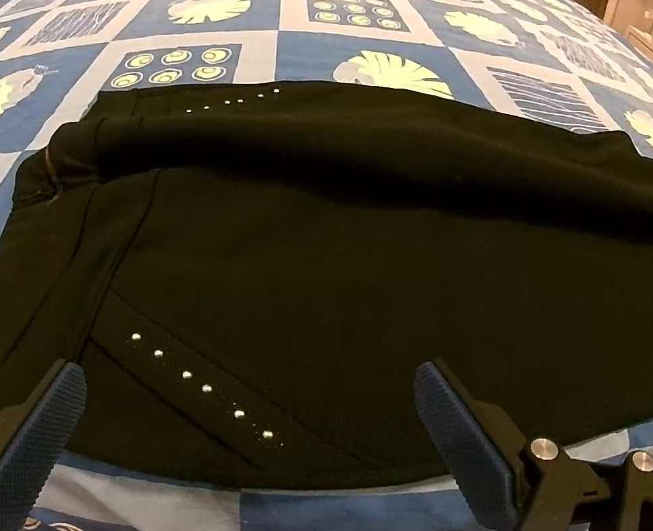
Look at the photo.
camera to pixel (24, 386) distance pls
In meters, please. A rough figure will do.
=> 0.16 meters.
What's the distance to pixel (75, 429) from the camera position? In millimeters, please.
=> 153 millimeters.
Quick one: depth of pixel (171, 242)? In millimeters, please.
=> 218 millimeters.
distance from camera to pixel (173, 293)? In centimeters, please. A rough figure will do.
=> 20 centimeters.
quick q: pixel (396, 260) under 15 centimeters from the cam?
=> No.
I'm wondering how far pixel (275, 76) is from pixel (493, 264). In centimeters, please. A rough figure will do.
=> 27 centimeters.
